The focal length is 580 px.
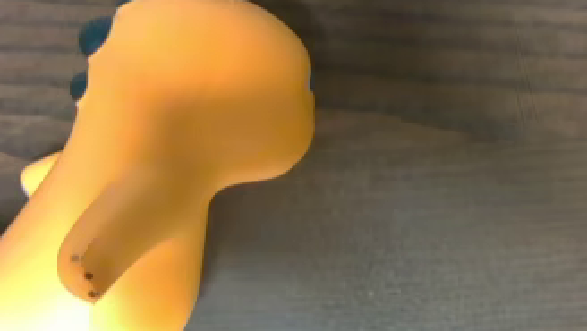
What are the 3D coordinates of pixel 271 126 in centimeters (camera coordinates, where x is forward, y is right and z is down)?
(18.0, -0.6, -1.2)

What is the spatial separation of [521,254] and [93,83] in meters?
0.158

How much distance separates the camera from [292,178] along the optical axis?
0.745 ft

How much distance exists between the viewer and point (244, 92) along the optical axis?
17.5cm

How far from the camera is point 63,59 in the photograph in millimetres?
242

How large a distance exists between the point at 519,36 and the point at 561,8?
0.022 metres

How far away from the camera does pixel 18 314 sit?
0.169 meters

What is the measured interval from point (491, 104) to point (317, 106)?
0.069 meters

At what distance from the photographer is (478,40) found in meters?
0.229

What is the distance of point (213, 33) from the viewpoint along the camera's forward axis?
175 millimetres

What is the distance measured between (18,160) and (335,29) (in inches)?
5.03

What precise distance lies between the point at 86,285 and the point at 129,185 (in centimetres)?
3.2

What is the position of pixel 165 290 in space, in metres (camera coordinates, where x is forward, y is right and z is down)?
(0.175, -0.036, 0.036)

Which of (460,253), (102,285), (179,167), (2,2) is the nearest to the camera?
(102,285)

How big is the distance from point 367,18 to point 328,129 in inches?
1.86

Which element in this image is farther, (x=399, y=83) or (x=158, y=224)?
(x=399, y=83)

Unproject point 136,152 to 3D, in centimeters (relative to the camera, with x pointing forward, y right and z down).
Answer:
(16.9, -4.1, -0.3)

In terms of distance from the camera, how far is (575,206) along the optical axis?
215 millimetres

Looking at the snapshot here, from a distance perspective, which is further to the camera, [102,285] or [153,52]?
[153,52]

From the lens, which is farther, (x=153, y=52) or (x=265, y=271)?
(x=265, y=271)

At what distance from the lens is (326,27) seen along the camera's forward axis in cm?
23.5

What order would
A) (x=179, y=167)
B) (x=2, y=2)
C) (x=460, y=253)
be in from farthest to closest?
1. (x=2, y=2)
2. (x=460, y=253)
3. (x=179, y=167)

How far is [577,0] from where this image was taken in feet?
0.747
